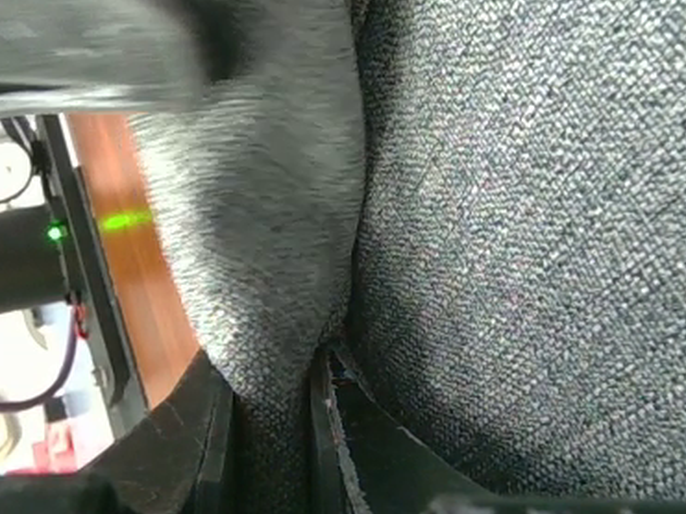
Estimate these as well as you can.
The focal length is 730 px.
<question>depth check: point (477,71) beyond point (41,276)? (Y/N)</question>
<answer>N</answer>
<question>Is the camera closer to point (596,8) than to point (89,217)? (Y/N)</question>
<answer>Y</answer>
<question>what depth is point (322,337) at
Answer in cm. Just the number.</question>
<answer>13.3</answer>
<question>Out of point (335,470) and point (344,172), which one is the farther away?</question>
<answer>point (344,172)</answer>
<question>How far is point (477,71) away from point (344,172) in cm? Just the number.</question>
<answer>3.3</answer>
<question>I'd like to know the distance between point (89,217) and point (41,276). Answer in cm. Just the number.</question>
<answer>4.5</answer>
